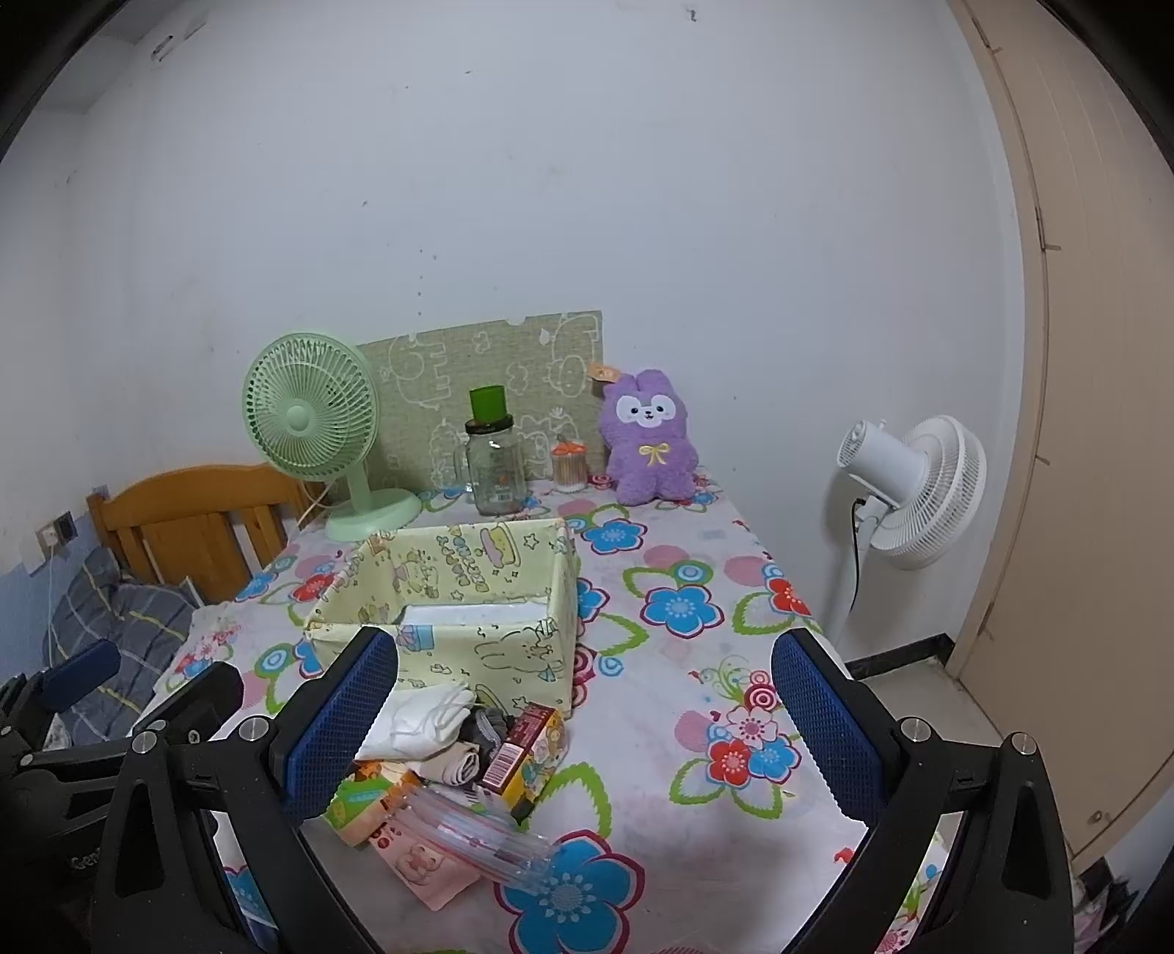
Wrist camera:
Q1. To land on the purple plush rabbit, should the yellow cartoon-print box located at 478,604 move up or down on screen?
A: down B: up
A1. B

Q2. which way must the green desk fan located at 312,398 travel sideways to end up centred in the photo?
A: left B: right
A2. B

Q3. Starting from the yellow cartoon-print box located at 478,604, which way in the image do you go to reach the green lid: up or down?
A: up B: down
A3. A

Q4. Looking at this image, is the yellow cartoon-print box located at 478,604 placed to the right or the left of the white fan located at 927,481?
A: right B: left
A4. B

Q5. In the camera view, which way is the purple plush rabbit from the white fan located at 927,481: left or right?
A: right B: left
A5. B

Q6. Going by the photo, to move the green lid to where the white fan located at 927,481 is, would you go right or left?
A: right B: left
A6. A

Q7. Can you confirm whether the purple plush rabbit is wider than 9.8 in?
A: Yes B: No
A7. B

Q8. Compared with the yellow cartoon-print box located at 478,604, is the purple plush rabbit closer to the camera or farther from it?
A: farther B: closer
A8. A

